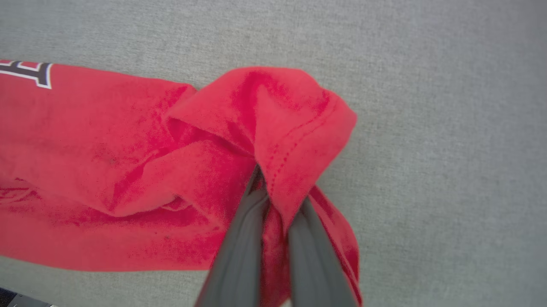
Prompt: What's the range from the camera to the spot at pixel (492,262) in centimetres?
Response: 13.7 cm

Prompt: Quick one: depth of the red jersey shirt at (85,140) in centimetres?
Response: 14.6 cm

Prompt: Guess how far the spot at pixel (413,253) is from the lens. Report lengths in centimetres.
Response: 13.8 cm

Prompt: Tell me the distance from the viewpoint to the spot at pixel (377,122). Report lengths in centimetres.
Response: 14.7 cm

